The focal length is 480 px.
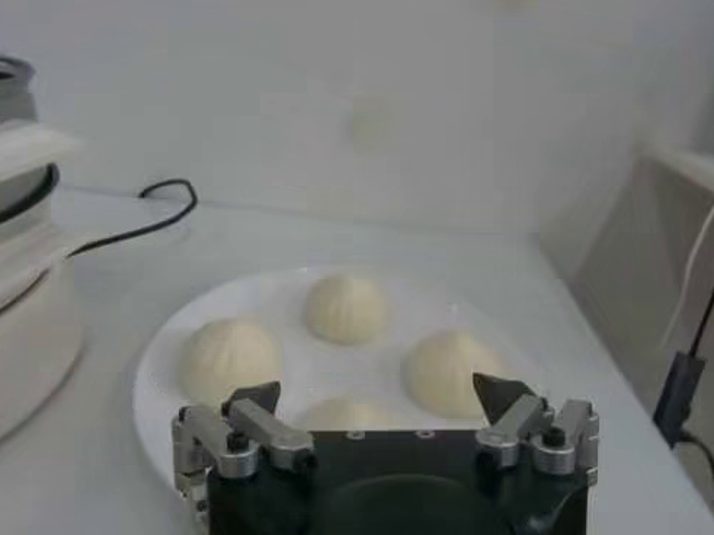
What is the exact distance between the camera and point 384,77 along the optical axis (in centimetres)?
61.0

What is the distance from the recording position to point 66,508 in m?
0.296

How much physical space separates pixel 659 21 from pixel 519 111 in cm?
18.4

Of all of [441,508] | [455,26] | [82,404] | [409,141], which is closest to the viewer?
[441,508]

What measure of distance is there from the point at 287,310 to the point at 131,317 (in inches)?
6.09

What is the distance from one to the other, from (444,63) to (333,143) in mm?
172

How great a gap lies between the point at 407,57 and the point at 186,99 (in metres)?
0.291

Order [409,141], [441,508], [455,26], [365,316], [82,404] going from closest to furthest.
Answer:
[441,508] → [82,404] → [365,316] → [455,26] → [409,141]

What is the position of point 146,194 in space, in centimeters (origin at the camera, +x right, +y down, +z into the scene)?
(-30.5, -10.6, 69.1)

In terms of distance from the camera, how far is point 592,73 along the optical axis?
0.599 meters

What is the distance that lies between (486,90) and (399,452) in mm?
561

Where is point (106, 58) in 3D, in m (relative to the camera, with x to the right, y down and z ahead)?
(-0.322, -0.268, 0.615)

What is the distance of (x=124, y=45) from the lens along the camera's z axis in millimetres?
607

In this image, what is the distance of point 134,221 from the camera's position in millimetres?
648

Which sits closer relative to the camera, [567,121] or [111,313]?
[111,313]

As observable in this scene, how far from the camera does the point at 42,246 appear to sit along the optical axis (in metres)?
0.302

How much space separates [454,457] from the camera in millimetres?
151

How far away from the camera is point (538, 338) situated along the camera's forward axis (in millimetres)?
529

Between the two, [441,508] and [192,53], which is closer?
[441,508]

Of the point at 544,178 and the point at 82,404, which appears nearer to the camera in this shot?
the point at 82,404

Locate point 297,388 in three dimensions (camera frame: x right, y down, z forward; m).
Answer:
(-0.050, 0.102, 0.402)

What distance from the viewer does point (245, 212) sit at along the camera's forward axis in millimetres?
697

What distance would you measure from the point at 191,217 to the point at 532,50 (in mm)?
496
